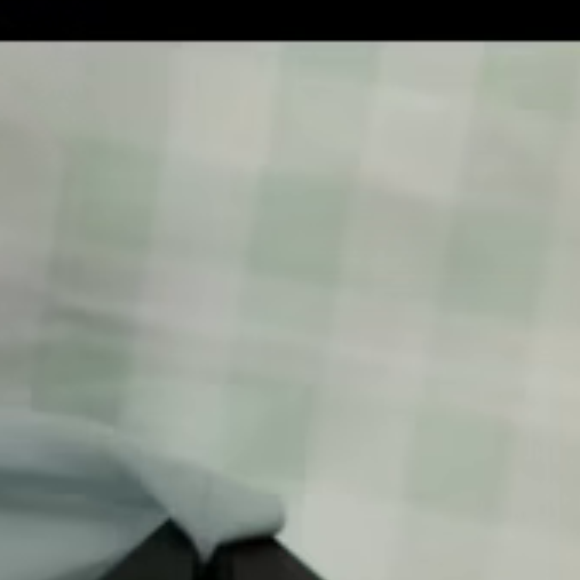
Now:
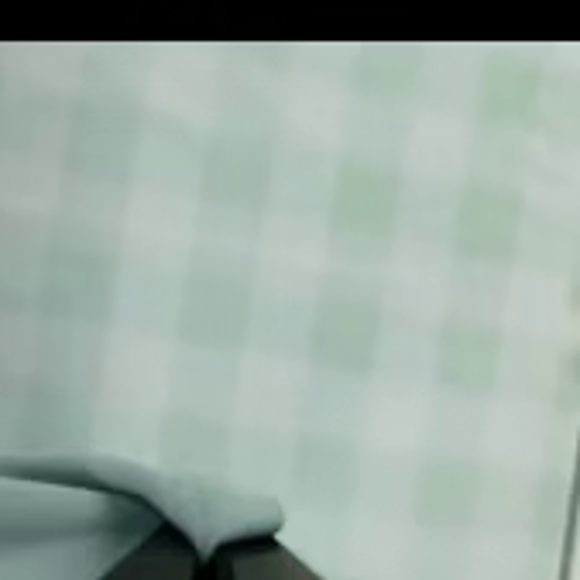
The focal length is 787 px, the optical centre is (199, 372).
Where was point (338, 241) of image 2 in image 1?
out of view
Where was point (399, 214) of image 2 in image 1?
out of view
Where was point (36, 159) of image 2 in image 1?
[218, 234]
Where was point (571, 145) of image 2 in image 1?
out of view
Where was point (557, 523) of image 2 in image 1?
out of view
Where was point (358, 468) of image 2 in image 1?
out of view
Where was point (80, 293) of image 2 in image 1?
[272, 419]
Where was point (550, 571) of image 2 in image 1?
out of view
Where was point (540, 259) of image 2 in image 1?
out of view
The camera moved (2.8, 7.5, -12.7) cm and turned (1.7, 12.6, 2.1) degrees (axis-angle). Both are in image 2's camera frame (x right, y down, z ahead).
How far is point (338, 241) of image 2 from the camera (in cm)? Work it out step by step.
In image 1: out of view, so can't triangulate
Estimated depth ≈ 47.4 cm
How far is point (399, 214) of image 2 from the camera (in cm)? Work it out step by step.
In image 1: out of view, so can't triangulate
Estimated depth ≈ 47.9 cm
